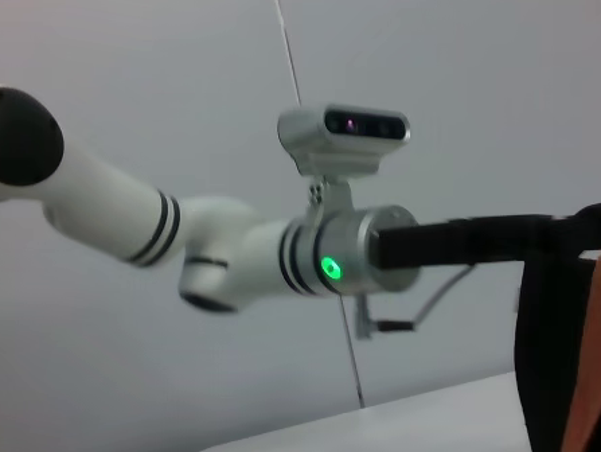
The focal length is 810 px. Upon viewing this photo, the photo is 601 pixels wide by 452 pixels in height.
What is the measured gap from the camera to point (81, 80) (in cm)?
84.5

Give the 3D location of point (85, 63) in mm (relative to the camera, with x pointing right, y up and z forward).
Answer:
(-219, 166, 845)

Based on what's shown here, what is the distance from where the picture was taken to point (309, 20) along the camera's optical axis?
86.2 centimetres

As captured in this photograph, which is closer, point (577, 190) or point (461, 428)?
point (461, 428)

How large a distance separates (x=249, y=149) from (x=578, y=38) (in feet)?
1.255

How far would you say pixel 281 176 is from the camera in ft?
2.843

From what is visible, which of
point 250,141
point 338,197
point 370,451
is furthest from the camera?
point 250,141

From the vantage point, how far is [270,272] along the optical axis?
0.575 meters

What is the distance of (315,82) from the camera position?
864 millimetres

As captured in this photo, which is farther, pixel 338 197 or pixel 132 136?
pixel 132 136

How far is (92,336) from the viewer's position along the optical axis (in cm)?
86.0

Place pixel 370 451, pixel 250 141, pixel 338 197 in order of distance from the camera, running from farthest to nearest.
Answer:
pixel 250 141 → pixel 370 451 → pixel 338 197

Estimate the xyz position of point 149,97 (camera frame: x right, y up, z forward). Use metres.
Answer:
(-0.156, 0.133, 0.852)

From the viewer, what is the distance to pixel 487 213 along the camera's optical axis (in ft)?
2.927

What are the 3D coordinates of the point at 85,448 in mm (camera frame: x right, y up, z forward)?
(-223, -231, 863)

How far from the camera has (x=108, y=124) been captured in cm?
85.0

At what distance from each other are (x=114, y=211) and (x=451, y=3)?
0.486 m

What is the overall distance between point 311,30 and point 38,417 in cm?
49.3

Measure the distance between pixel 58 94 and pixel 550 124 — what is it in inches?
20.69

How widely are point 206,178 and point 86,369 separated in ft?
0.767

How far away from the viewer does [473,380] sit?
0.901m

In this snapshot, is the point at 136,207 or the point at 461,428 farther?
the point at 461,428

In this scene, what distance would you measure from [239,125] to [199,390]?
28.4cm
